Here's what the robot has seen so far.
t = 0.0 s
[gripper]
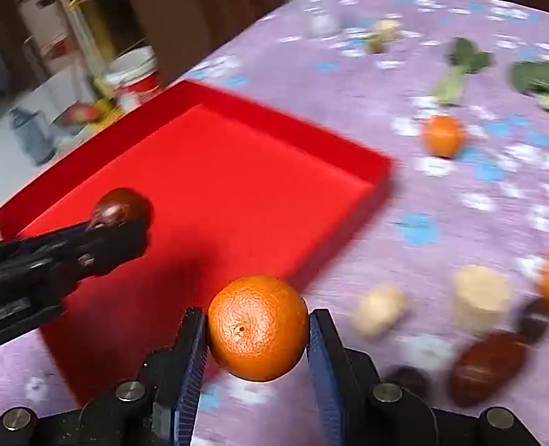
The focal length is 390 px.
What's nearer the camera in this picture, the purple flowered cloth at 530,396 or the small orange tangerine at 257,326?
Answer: The small orange tangerine
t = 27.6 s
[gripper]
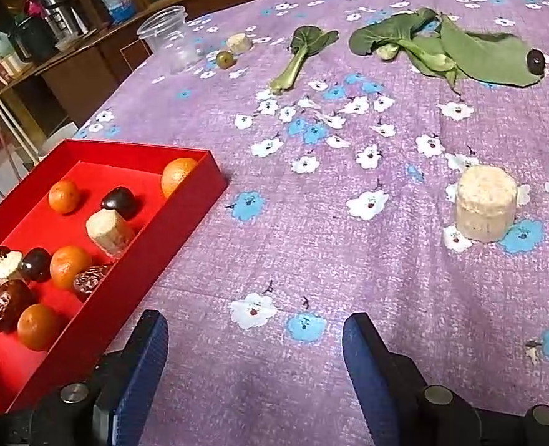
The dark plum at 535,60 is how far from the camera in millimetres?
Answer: Approx. 257 millimetres
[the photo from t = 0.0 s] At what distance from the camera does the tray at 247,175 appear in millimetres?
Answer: Approx. 295 millimetres
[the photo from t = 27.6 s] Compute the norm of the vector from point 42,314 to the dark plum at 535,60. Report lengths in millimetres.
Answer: Approx. 438 millimetres
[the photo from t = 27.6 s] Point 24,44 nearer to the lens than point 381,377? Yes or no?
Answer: No
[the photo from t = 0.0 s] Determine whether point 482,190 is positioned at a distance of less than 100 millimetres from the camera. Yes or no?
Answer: No
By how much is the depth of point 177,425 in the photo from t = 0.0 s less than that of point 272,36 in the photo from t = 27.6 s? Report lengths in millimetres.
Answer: 427 millimetres
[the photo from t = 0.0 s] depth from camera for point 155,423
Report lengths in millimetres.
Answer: Approx. 69 millimetres
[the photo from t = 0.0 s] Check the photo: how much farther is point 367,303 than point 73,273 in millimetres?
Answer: Approx. 56 millimetres
